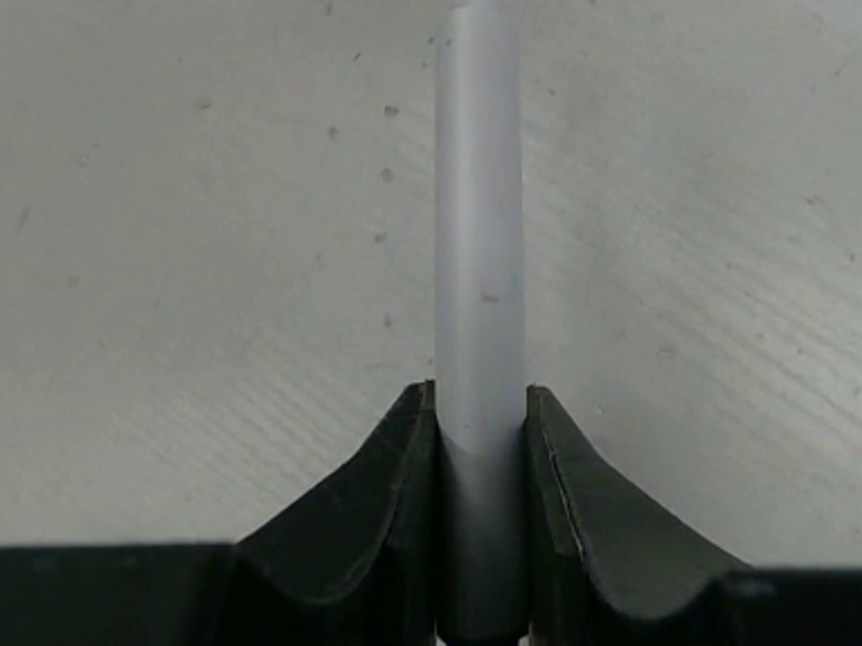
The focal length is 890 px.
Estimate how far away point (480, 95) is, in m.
0.137
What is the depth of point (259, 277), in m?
0.216
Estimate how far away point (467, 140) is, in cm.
13.4
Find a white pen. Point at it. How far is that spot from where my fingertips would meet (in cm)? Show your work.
Where the fingertips would meet: pixel (480, 377), depth ~ 14.9 cm
White pen: pixel (478, 190), depth ~ 13.0 cm
Forward = object depth - fingertip depth = 13.0 - 14.9 = -1.9 cm
Right of the fingertips ~ 0.0 cm
Down from the fingertips ~ -3.0 cm
Distance = sqrt(forward**2 + right**2 + down**2) = sqrt((-1.9)**2 + 0.0**2 + (-3.0)**2) = 3.6 cm
